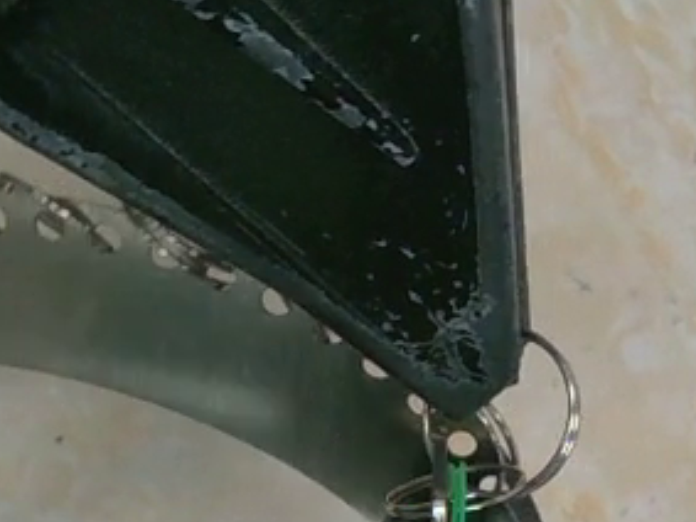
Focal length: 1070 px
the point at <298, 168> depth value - 12.8 centimetres
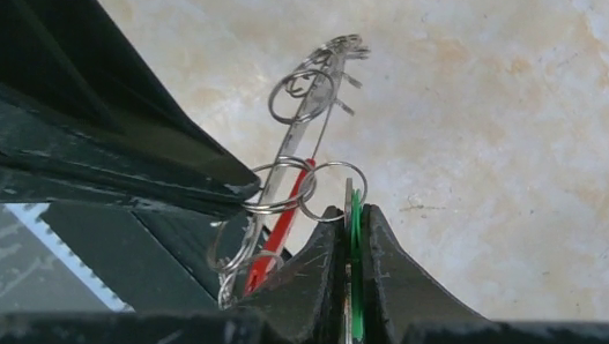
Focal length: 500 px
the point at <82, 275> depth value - 39.0 centimetres
